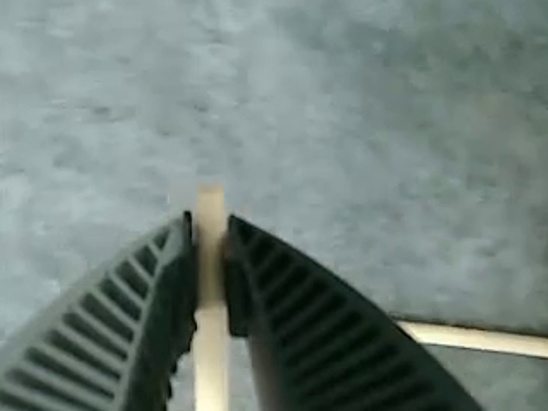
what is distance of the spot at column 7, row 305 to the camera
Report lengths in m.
0.221

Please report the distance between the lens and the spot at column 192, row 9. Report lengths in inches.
7.7

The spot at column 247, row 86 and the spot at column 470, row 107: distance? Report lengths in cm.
6.1

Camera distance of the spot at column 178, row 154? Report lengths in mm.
209

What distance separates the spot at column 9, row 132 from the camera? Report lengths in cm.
20.4

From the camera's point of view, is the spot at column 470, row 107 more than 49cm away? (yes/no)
No.

